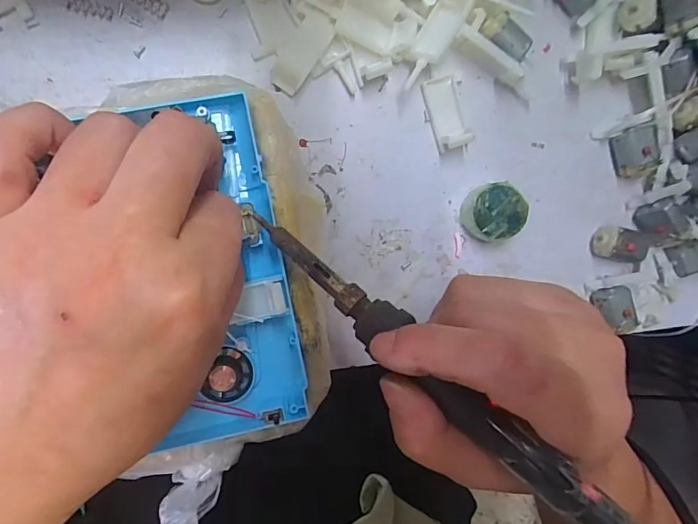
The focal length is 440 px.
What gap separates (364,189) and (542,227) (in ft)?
0.371

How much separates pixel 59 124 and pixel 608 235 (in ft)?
0.928

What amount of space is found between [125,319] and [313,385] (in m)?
0.130

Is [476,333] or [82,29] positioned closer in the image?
[476,333]

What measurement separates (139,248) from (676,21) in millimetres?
297

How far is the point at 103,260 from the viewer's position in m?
0.115

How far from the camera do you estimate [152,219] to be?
0.123 metres

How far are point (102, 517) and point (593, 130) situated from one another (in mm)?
410

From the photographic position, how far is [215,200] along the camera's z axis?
154 millimetres

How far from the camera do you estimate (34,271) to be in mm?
115

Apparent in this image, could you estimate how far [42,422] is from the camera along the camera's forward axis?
12.2cm

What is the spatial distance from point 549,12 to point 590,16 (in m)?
0.021

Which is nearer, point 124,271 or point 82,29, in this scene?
point 124,271

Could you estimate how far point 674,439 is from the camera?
58.2cm

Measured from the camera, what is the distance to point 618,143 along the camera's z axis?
0.277 metres

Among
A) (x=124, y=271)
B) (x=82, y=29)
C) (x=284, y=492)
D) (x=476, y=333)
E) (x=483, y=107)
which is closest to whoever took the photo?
(x=124, y=271)

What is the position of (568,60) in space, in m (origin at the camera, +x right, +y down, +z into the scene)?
(0.125, -0.116, 0.268)

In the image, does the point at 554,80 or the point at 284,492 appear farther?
the point at 284,492

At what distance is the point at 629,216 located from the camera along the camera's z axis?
288mm

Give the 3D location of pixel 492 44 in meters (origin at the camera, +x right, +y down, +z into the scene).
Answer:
(0.076, -0.117, 0.246)

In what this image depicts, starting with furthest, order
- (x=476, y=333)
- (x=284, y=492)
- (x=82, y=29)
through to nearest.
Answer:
1. (x=284, y=492)
2. (x=82, y=29)
3. (x=476, y=333)

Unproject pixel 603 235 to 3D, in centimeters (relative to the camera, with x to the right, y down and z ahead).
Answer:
(15.0, -1.5, 27.7)

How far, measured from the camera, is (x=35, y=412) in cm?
12.2
